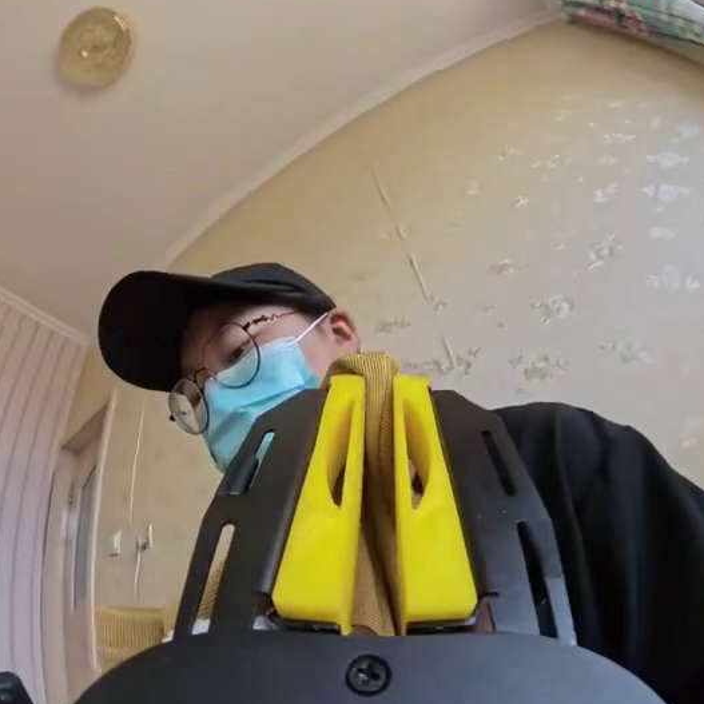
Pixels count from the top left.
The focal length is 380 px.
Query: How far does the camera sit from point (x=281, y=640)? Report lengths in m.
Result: 0.049 m
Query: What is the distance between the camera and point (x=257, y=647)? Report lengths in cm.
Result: 4.8 cm
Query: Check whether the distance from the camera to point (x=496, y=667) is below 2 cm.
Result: no
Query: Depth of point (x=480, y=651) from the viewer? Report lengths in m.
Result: 0.045 m
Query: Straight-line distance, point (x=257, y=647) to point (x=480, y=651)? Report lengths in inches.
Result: 1.4 in
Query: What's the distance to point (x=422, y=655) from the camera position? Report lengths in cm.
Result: 4.6 cm
